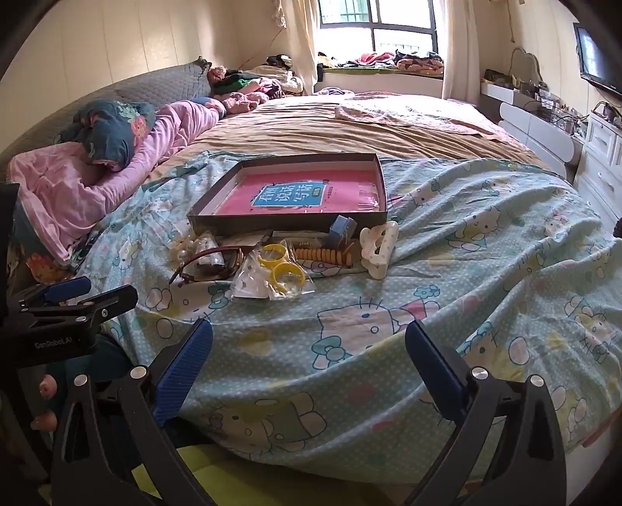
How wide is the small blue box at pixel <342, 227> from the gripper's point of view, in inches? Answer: 1.1 inches
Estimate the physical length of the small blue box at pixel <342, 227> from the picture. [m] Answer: 0.041 meters
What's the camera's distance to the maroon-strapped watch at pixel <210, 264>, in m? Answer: 0.285 meters
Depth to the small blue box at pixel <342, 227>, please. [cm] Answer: 27.3 centimeters
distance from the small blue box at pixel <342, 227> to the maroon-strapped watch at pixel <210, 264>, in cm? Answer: 16.8 centimeters
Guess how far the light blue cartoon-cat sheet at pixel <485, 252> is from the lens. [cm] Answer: 25.4 centimeters
